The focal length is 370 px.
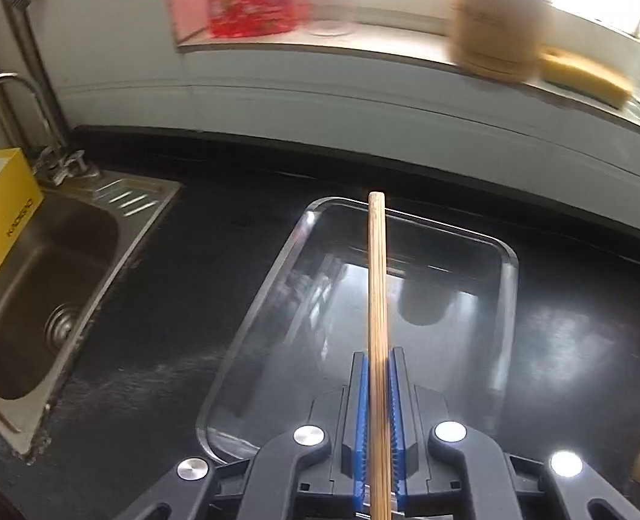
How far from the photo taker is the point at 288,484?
6.5 centimetres

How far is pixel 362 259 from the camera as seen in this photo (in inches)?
15.22

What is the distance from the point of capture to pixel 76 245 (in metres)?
0.435

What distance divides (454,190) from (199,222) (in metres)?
0.307

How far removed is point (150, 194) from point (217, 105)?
0.149 m

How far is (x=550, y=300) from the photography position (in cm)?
34.4

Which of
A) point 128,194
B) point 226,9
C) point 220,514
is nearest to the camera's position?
point 220,514

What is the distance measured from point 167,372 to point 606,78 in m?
0.526

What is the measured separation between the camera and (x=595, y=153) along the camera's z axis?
31.1cm

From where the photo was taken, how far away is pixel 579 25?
0.271 metres

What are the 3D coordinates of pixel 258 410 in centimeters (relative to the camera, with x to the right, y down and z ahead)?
(-5.5, 12.6, 29.7)

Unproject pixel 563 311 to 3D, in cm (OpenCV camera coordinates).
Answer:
(25.8, 5.4, 33.4)

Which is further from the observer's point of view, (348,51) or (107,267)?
(107,267)

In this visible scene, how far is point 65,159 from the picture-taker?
0.469m

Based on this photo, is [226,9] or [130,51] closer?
[226,9]

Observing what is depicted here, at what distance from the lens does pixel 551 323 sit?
32.7 centimetres

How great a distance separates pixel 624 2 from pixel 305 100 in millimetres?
408

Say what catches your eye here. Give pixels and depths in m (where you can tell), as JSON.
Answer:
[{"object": "wooden chopstick", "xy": [376, 289], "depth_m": 0.134}, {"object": "steel sink", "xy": [39, 289]}, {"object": "clear plastic tray", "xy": [502, 325]}]
